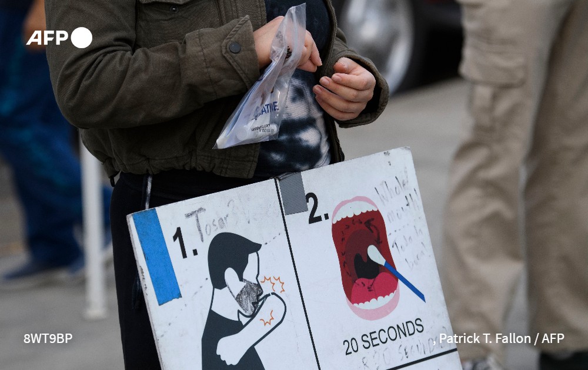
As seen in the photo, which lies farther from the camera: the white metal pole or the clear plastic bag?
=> white metal pole
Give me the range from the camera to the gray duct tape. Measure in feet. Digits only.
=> 6.6
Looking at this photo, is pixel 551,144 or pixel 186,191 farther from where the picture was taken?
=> pixel 551,144
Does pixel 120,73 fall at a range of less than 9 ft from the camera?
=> yes
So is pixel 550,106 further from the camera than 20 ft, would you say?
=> no
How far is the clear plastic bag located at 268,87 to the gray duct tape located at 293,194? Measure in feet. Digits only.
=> 0.6
